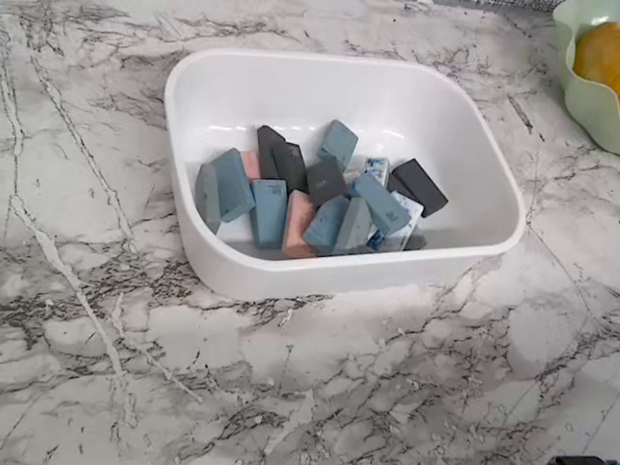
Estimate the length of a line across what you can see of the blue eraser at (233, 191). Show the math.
Physical size ≈ 4.4 cm
Edge pixels: (227, 151), (238, 216)
Apparent size = √((238 - 227)² + (216 - 151)²) = 66 px
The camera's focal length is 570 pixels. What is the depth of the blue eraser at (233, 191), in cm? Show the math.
Depth = focal length × physical size / apparent size = 570 × 4.4 / 66 = 38.0 cm
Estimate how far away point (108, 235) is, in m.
0.359
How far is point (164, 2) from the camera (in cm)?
48.2
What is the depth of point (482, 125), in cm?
42.4
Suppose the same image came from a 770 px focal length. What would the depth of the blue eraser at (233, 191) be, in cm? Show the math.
Depth = focal length × physical size / apparent size = 770 × 4.4 / 66 = 51.3 cm
